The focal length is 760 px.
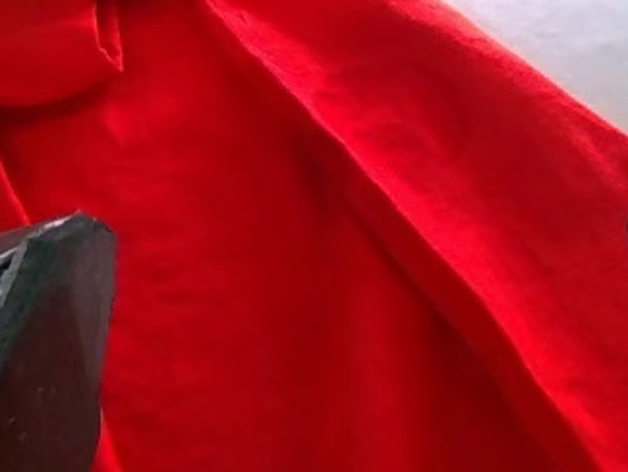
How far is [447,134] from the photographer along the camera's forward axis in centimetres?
17.4

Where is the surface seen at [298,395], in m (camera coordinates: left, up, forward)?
(0.003, -0.031, 0.153)

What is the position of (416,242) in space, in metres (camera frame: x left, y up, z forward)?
(-0.021, -0.001, 0.154)

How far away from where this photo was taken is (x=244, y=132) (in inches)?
7.35

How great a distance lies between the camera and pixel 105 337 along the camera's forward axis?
0.319 ft

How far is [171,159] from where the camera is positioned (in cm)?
18.4

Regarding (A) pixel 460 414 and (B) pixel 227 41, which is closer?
(A) pixel 460 414

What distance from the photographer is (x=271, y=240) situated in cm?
16.8

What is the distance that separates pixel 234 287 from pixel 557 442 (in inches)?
2.72

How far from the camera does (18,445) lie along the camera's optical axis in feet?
0.225

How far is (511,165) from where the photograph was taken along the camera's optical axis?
16.7 centimetres

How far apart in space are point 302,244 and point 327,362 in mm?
27

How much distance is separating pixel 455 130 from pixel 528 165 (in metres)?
0.019

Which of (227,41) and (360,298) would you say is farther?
(227,41)

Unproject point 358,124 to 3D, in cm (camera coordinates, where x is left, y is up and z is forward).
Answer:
(-1.0, 2.7, 17.9)

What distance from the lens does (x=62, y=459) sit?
8.0cm

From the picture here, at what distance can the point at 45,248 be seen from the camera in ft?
0.256

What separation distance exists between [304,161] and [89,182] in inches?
2.03

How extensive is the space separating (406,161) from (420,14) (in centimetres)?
4.4

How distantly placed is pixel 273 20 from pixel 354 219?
68 mm
